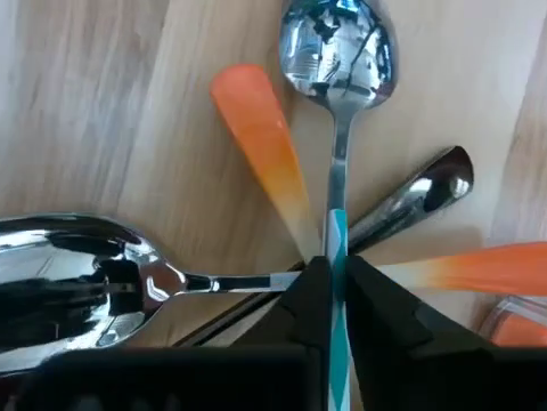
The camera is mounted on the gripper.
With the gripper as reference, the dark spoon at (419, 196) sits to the right.
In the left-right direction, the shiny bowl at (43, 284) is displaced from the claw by 6.8 centimetres left.
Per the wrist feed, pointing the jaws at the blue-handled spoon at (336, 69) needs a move up.
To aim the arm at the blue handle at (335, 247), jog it 0.2 centimetres left and 1.2 centimetres up.
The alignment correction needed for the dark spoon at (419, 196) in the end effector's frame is 2.4 centimetres right and 2.2 centimetres up.
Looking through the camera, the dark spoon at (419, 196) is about 10.9 centimetres away.
